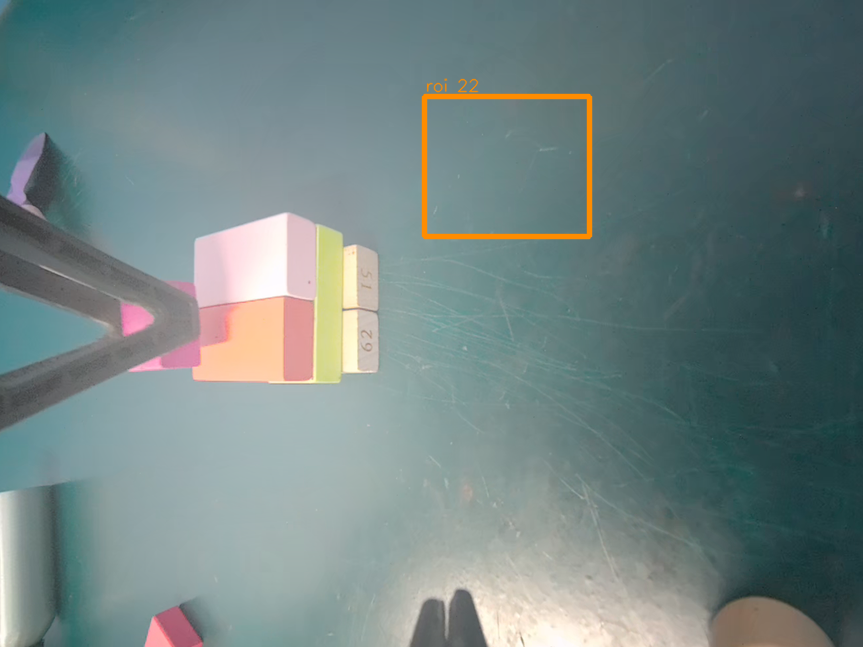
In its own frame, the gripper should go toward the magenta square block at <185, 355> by 4 in left and 1 in up.
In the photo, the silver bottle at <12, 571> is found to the left of the gripper.
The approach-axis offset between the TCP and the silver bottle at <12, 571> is 7 in.
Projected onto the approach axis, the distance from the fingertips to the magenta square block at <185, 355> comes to 3 in.
